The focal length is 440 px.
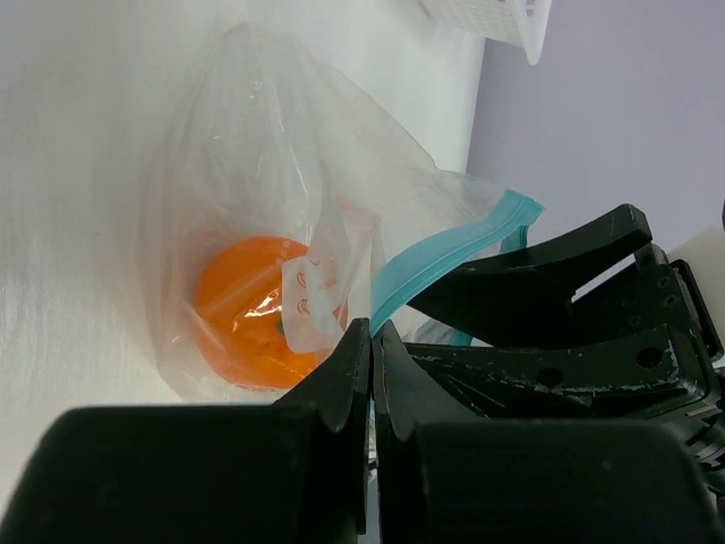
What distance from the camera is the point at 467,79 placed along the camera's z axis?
58.0 centimetres

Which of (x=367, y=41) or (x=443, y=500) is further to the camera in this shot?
(x=367, y=41)

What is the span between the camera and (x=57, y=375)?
0.17m

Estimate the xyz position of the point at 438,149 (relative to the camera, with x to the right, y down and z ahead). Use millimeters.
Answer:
(85, -148, 530)

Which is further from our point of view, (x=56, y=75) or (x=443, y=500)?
(x=56, y=75)

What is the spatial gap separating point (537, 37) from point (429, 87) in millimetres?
112

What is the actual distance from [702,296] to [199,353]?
0.751ft

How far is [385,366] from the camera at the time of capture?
99mm

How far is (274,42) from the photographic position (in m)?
0.25

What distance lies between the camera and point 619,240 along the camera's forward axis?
7.22 inches

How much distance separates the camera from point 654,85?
0.58m

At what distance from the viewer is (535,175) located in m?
0.66

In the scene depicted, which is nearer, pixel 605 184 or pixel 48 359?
pixel 48 359

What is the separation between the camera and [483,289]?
0.687 feet

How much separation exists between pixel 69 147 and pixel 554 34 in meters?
0.67

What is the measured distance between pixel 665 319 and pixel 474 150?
57.2 centimetres

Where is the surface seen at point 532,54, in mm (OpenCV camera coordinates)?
(148, -195, 393)

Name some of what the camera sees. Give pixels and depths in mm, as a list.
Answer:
- orange fruit (255, 312): 216 mm
